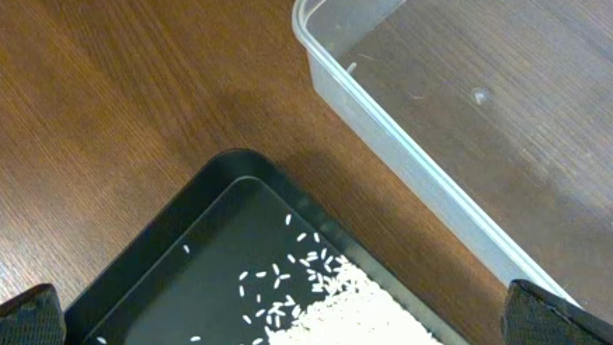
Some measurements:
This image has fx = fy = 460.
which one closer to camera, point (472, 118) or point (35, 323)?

Point (35, 323).

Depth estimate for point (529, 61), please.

31.8 centimeters.

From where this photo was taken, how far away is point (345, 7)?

26.4 centimeters.

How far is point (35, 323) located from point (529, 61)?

32.8 centimeters.

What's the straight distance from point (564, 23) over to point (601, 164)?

10.2 centimeters.

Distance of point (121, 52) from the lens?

32.5 centimeters.

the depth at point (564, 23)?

32.1 centimeters.

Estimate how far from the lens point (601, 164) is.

30.4 centimeters.

